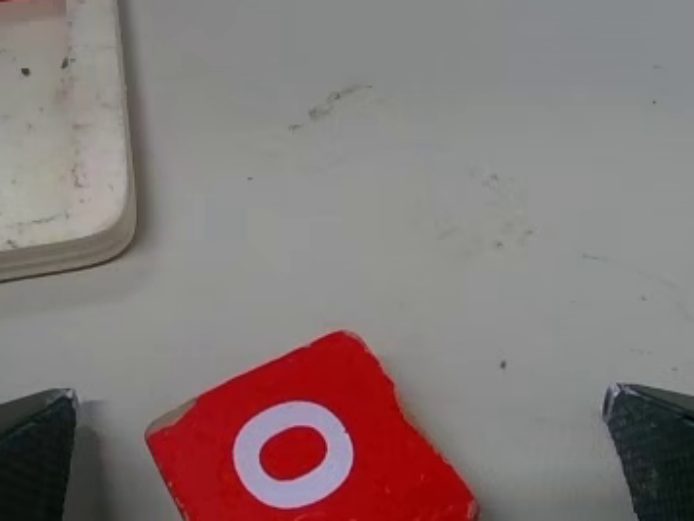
| the spot at pixel (519, 178) depth from viewpoint | 4.9 inches |
| the spot at pixel (461, 188) distance from viewpoint | 4.9 inches |
| the spot at pixel (441, 484) observed depth | 3.5 inches |
| depth at the spot at pixel (466, 246) | 4.6 inches |
| the spot at pixel (677, 486) depth from viewpoint | 3.3 inches |
| the spot at pixel (425, 77) depth from viewpoint | 5.5 inches |
| the spot at pixel (143, 176) depth estimate | 4.9 inches |
